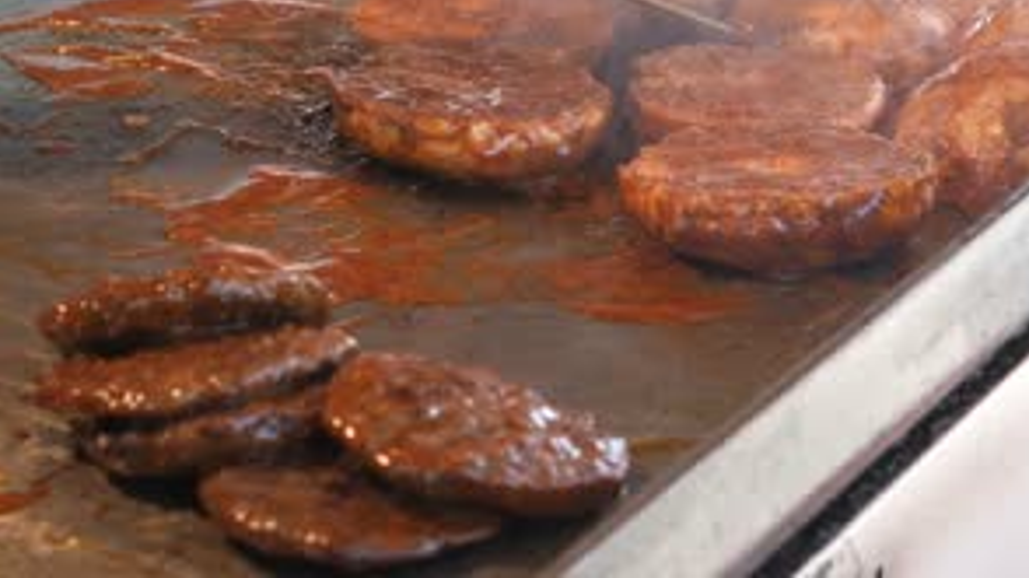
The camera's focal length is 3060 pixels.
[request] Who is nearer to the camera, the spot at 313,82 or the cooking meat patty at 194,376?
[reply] the cooking meat patty at 194,376
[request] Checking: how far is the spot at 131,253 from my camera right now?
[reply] 0.956 meters
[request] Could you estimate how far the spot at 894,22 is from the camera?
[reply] 1.106 meters
